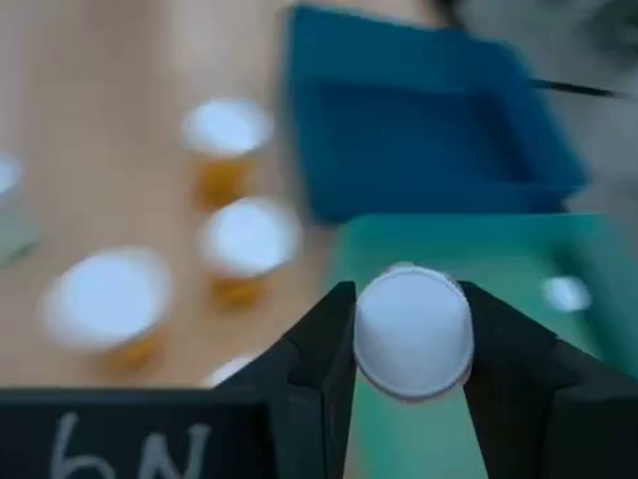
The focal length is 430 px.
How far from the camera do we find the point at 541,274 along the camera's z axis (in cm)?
35.7

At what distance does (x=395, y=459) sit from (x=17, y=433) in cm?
26.5

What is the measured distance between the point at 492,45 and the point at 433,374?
1.369 feet

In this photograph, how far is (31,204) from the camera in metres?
0.271

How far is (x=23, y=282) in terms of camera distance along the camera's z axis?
248 millimetres

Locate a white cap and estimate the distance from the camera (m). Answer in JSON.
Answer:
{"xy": [412, 331], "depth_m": 0.086}

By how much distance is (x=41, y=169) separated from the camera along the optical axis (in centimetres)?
28.3

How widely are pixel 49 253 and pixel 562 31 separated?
9.168 feet

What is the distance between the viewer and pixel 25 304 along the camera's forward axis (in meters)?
0.244

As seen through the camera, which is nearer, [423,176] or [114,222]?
[114,222]

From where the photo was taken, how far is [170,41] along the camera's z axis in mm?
364

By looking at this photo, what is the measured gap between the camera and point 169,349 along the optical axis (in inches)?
10.01

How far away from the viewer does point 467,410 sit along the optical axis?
0.289 metres

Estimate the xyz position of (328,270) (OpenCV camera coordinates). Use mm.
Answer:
(8, 23, 309)

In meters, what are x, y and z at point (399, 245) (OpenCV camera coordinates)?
(0.059, 0.004, 0.303)

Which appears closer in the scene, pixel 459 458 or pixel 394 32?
pixel 459 458

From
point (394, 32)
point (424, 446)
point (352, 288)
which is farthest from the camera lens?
point (394, 32)

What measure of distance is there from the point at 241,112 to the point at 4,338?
17.6cm
